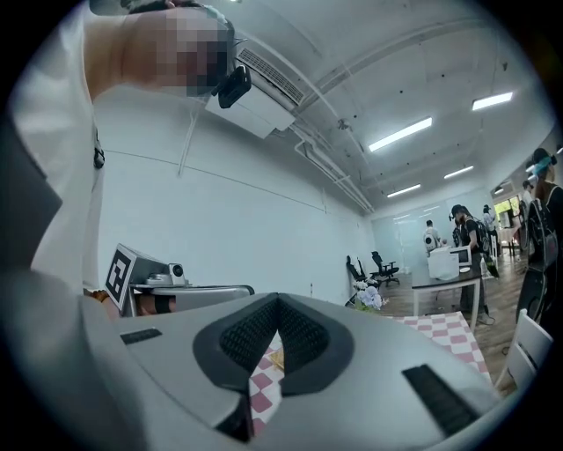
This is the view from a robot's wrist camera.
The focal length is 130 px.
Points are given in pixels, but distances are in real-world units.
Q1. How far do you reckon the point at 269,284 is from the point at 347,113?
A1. 2.9m

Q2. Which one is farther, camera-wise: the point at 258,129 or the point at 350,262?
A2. the point at 350,262

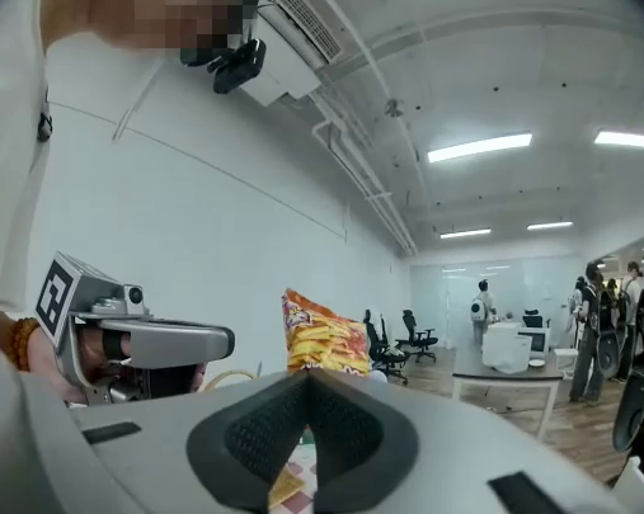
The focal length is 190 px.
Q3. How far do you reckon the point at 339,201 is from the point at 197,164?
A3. 1.8m

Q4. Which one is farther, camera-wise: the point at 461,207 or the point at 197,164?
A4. the point at 461,207

